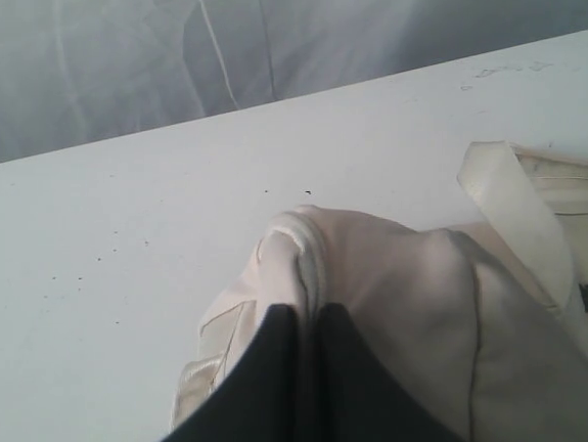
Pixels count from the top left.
Q1. Between the surface at 316,61 and the surface at 161,249, how far is it in meters?
A1. 0.277

Q2. Order the surface at 511,93 and the surface at 97,124 by distance to the camera: which is closest?
A2. surface at 511,93

Q3. distance the surface at 214,52 and the surface at 150,190
Measure in meters.
A3. 0.176

Q4. Estimate how far from the lens the surface at 316,61 is. Measure in meters.
A4. 0.539

Q5. Depth-wise, the surface at 161,249 or the surface at 214,52: which comes first?
A5. surface at 161,249

Q6. Estimate how far from the lens the surface at 150,190 is. Measure in meters.
A6. 0.420

